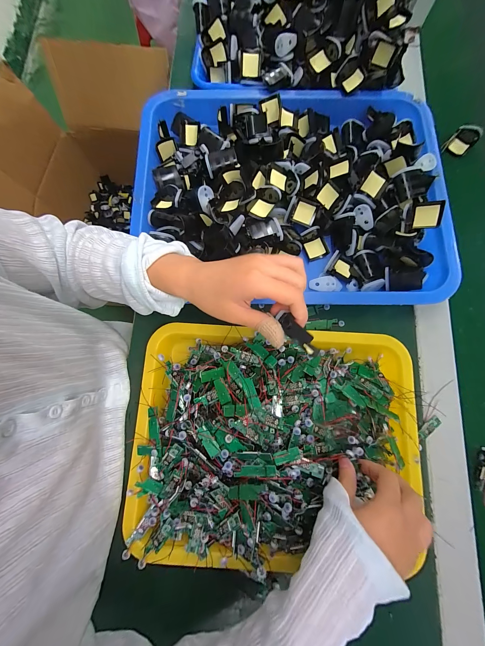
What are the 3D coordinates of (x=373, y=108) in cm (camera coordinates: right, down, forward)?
(20.5, -33.6, 37.6)

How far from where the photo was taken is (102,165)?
0.956m

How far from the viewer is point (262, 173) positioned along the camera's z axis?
33.7 cm

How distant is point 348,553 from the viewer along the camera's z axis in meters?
0.179

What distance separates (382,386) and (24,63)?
2454 millimetres

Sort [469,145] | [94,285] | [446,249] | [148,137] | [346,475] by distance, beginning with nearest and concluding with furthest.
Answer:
[346,475]
[94,285]
[446,249]
[148,137]
[469,145]

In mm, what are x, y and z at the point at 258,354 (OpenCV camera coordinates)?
(20, 38, 288)

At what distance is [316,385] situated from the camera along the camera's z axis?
0.922 feet

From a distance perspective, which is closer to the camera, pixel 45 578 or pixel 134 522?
pixel 45 578

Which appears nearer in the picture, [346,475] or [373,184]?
[346,475]

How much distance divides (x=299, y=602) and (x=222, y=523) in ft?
0.319

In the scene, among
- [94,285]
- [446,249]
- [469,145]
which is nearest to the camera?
[94,285]

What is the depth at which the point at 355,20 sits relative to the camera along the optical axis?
0.361 m

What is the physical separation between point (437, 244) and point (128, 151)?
1061 mm

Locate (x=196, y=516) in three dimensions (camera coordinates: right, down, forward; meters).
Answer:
(-0.049, 0.207, 0.257)

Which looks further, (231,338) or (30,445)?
(231,338)

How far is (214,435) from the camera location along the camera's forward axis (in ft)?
0.860

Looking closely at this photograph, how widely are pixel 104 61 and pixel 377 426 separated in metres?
1.138

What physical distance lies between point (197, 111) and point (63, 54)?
2.311 ft

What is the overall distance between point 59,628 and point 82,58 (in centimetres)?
118.9

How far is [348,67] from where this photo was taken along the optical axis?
0.364 m

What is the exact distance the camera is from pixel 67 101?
763mm

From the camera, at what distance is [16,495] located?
18.7 cm
